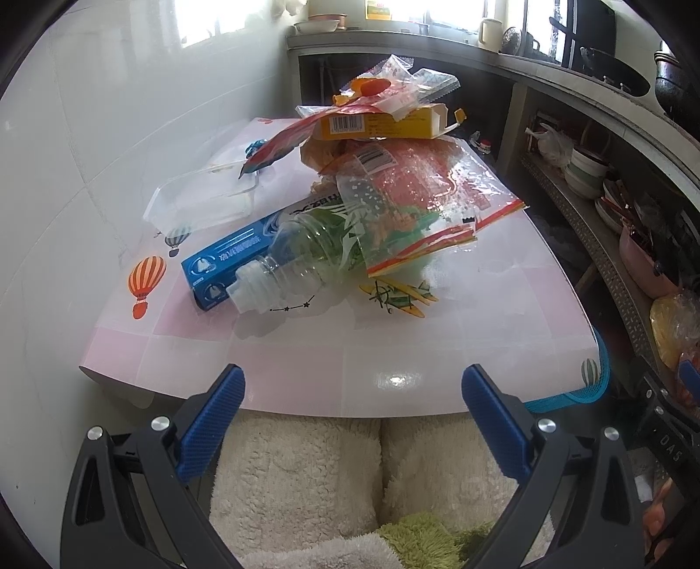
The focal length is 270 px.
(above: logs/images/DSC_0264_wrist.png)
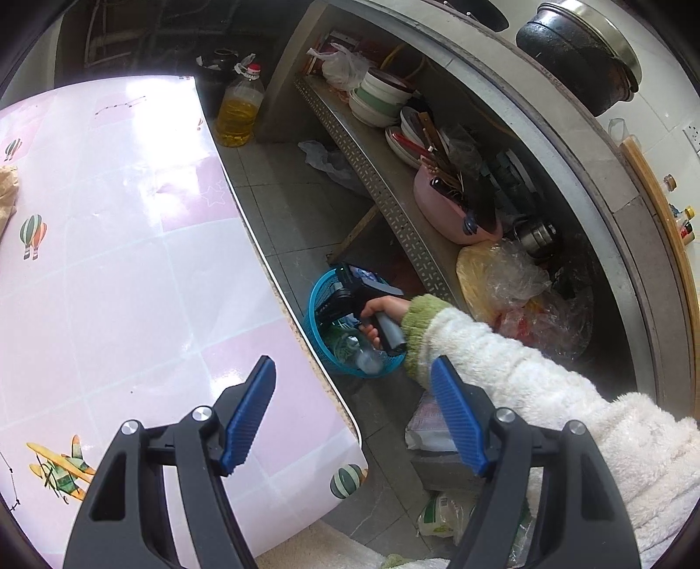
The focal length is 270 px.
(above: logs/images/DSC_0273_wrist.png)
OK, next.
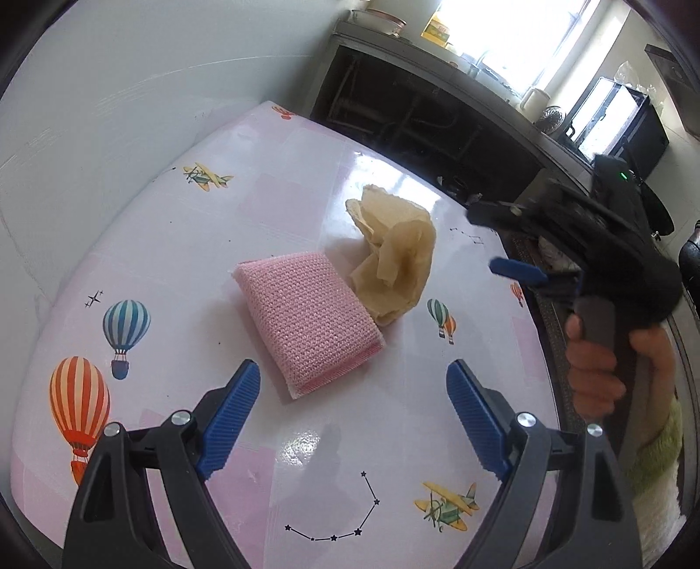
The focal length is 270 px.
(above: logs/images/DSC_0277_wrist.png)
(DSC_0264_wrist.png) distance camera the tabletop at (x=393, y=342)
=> about 21.1 cm
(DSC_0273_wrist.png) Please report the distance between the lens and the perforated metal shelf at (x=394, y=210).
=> about 58.6 cm
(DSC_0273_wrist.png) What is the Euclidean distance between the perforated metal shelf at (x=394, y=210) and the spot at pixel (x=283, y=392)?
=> about 50.6 cm
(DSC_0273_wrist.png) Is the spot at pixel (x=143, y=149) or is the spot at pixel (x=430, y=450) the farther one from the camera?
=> the spot at pixel (x=430, y=450)
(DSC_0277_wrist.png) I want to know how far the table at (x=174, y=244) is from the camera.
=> about 20.4 cm
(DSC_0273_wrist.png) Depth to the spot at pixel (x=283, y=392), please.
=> about 17.9 cm
